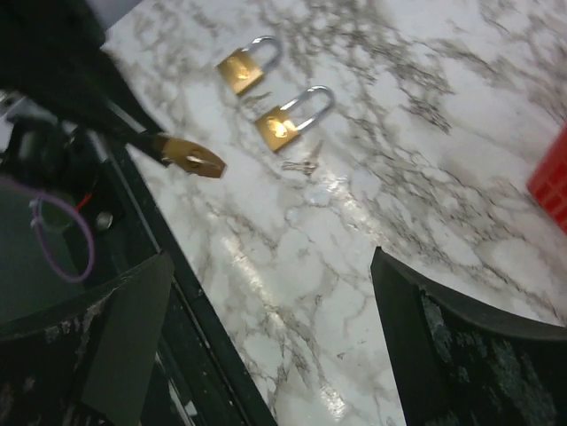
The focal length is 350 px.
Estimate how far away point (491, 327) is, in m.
0.07
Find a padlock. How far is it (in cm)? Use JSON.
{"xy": [276, 128], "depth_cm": 48.4}
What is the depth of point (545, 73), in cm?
41.8
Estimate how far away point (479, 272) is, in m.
0.39
